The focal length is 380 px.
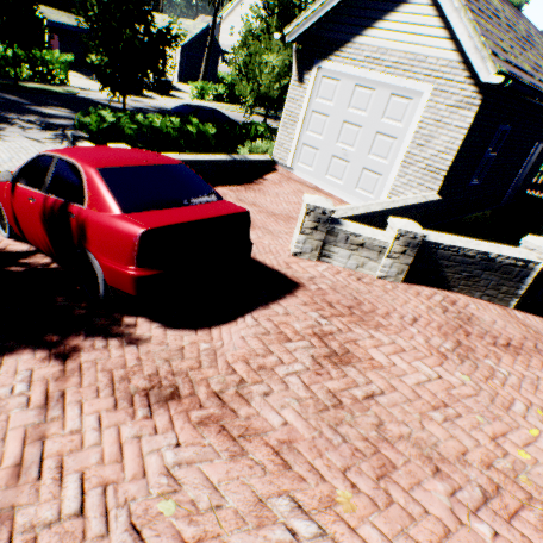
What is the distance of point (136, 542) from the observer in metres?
2.17

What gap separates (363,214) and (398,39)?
202 inches

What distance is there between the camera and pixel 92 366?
341 centimetres

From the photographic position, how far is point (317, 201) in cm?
577

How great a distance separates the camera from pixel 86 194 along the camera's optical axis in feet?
13.5

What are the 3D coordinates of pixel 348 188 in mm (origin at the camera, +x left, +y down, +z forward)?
(-2111, -2311, 11036)

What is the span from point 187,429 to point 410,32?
9.90m

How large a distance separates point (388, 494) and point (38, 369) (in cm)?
313

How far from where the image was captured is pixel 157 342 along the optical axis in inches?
151

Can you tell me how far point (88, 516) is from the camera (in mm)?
2243

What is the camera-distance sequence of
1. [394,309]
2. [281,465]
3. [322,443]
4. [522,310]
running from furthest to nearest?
[522,310] > [394,309] > [322,443] > [281,465]

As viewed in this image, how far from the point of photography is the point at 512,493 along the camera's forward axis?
3228mm

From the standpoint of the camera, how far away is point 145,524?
2.26m

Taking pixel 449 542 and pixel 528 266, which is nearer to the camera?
pixel 449 542

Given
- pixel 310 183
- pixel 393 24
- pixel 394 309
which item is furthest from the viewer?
pixel 310 183

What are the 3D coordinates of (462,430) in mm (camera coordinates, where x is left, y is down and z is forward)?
(-1773, 1499, 3706)

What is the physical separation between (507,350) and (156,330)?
177 inches

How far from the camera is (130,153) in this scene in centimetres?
488

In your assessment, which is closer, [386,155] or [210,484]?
[210,484]

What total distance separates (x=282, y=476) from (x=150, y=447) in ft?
3.30

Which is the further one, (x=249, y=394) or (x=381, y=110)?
(x=381, y=110)

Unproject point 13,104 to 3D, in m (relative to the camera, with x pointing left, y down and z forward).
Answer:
(12.02, -7.76, 16.94)

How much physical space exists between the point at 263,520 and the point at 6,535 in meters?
1.56
